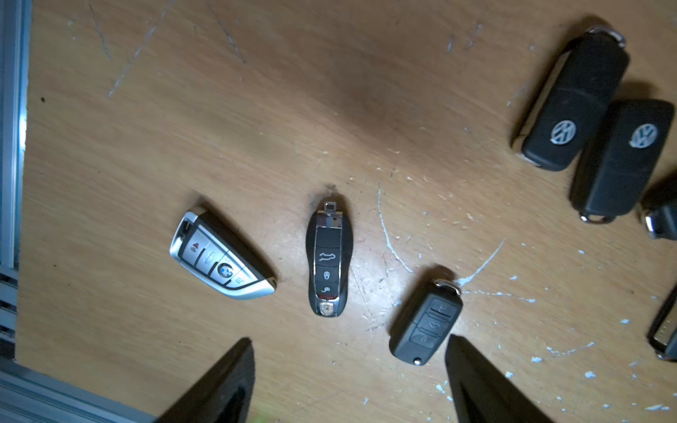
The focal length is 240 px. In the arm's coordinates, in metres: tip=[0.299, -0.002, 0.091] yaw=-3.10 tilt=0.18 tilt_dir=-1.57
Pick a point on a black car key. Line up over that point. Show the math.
Black car key: pixel (431, 312)
Going straight down, the gripper lands at: (346, 263)
Error right in the image ~ 0.061 m
Error up in the image ~ -0.036 m
Image right, in the arm's axes = (cos(yaw), sin(yaw)) = (cos(-3.10), sin(-3.10)) = (-0.999, -0.042)
Image up, in the arm's axes = (-sin(yaw), cos(yaw)) = (0.042, -0.999)
Move = error right * image right + error up * image up = 0.061 * (-0.999, -0.042) + (-0.036) * (0.042, -0.999) = (-0.062, 0.033) m
Goal = tip + move = (0.299, -0.002) + (-0.062, 0.033) = (0.237, 0.031) m
Distance to move = sqrt((-0.062)**2 + 0.033**2) = 0.070 m
Lined up before the move (within 0.02 m)? 0.070 >= 0.02, so no
